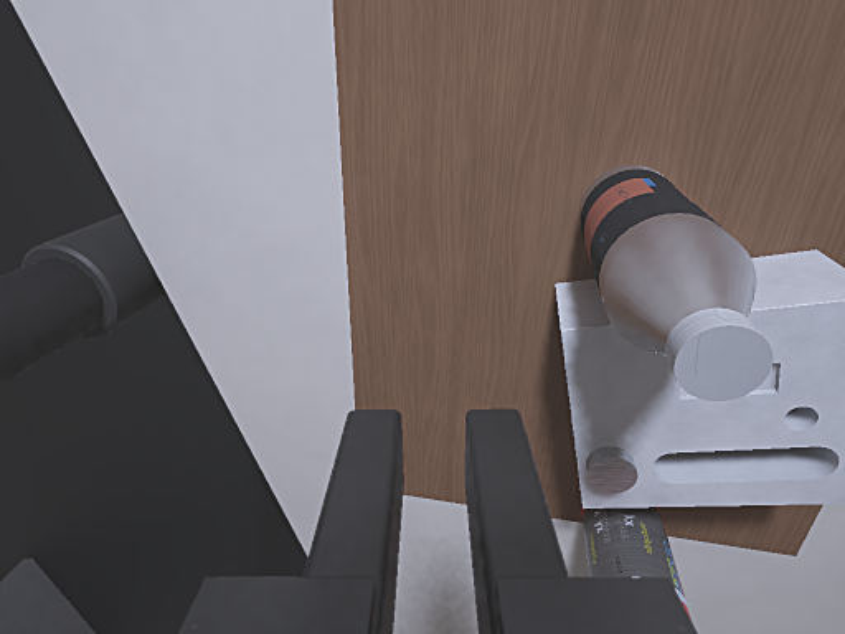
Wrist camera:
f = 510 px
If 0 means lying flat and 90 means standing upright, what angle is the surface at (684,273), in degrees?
65°.
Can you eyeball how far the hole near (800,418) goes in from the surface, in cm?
1.8 cm.
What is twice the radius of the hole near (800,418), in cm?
1.8 cm.
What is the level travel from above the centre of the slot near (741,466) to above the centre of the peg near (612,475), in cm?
8.1 cm.
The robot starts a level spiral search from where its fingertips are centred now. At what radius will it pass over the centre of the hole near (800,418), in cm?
22.7 cm.
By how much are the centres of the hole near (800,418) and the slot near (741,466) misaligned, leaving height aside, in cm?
4.7 cm.
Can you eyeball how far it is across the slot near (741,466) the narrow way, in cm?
2.7 cm.
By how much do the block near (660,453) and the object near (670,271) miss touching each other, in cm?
1.5 cm.
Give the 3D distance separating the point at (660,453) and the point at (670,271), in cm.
18.5 cm.
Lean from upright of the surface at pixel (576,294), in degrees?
0°.
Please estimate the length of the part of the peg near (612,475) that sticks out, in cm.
1.1 cm.
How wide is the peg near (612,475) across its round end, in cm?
3.2 cm.
